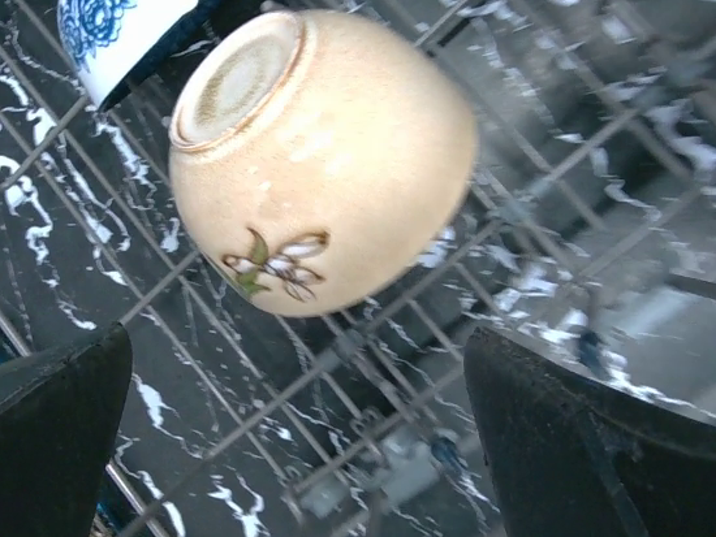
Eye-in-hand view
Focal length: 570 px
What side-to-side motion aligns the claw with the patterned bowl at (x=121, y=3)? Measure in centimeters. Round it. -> It's 6 cm to the left.
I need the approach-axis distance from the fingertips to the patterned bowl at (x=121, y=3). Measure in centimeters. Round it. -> 12 cm from the fingertips.
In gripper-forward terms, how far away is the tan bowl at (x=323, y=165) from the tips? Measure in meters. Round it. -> Looks like 0.05 m.
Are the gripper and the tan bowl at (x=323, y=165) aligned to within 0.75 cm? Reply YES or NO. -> NO
